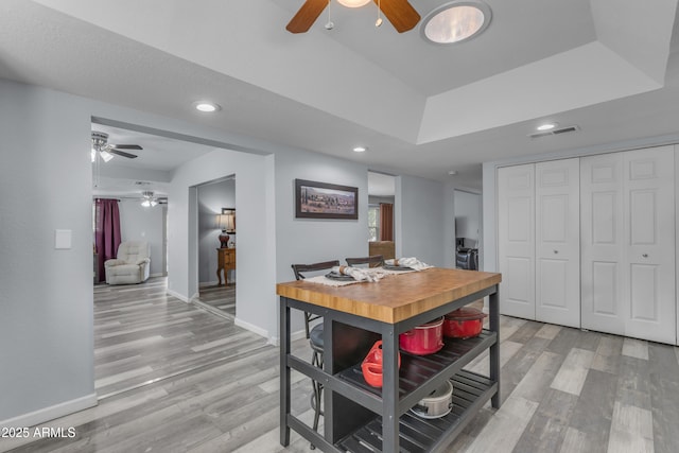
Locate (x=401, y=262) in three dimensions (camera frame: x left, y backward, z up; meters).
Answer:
(-0.48, -2.36, -0.28)

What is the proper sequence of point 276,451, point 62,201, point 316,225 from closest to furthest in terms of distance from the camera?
point 276,451
point 62,201
point 316,225

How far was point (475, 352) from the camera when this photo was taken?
1756 mm

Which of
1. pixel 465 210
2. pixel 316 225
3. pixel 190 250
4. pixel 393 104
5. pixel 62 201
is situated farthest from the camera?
pixel 465 210

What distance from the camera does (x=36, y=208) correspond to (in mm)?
1974

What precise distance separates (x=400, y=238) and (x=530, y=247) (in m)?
1.85

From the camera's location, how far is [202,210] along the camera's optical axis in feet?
21.8

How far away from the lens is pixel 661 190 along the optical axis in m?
3.15

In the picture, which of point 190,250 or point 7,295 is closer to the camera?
point 7,295

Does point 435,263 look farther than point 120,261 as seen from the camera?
No

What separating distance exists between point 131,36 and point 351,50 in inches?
55.1

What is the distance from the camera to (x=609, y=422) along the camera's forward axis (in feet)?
6.26

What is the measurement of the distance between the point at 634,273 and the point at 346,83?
3676mm

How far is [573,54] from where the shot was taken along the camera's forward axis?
221cm

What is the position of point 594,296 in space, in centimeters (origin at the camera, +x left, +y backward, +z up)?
(-298, -354, -82)

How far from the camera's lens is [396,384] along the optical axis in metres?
1.19

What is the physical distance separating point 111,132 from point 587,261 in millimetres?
5890

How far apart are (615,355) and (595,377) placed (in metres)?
0.67

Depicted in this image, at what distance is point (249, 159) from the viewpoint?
3791mm

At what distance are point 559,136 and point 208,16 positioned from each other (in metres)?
3.32

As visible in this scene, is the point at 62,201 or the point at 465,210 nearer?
the point at 62,201

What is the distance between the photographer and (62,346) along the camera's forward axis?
2037mm

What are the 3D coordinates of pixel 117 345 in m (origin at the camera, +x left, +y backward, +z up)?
(2.43, -3.32, -1.30)
